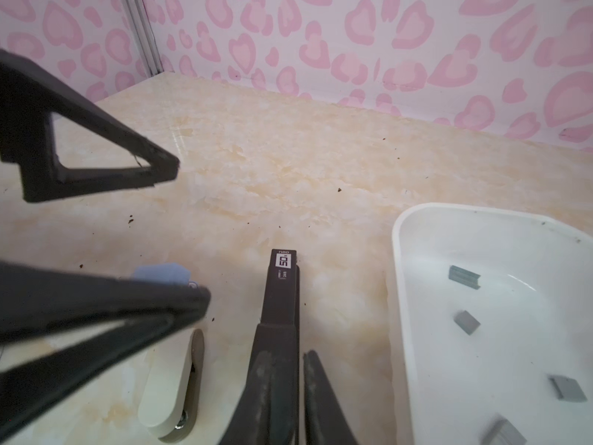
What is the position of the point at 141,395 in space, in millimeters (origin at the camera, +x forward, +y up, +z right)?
(181, -121, -116)

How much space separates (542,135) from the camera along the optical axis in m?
0.451

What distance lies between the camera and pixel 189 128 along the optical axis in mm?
447

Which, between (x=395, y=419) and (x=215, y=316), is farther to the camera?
(x=215, y=316)

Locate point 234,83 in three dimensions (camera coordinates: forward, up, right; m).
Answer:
(0.590, 0.311, -0.151)

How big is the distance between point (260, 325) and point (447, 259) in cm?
20.1

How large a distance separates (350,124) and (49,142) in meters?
0.429

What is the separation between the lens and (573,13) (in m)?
0.358

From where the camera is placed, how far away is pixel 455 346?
0.208 m

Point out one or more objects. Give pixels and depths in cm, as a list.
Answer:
- black stapler [280,293]: 18.7 cm
- white stapler [170,393]: 15.1 cm

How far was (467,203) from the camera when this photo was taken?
1.077 ft

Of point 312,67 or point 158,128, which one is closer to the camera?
point 158,128

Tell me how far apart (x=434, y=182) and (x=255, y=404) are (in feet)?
1.196

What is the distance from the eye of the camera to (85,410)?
174 mm

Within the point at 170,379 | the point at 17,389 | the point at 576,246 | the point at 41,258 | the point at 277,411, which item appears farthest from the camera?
the point at 41,258

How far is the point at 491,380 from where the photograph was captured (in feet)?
0.634

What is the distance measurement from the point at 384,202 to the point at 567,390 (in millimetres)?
211

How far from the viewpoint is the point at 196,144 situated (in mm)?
410
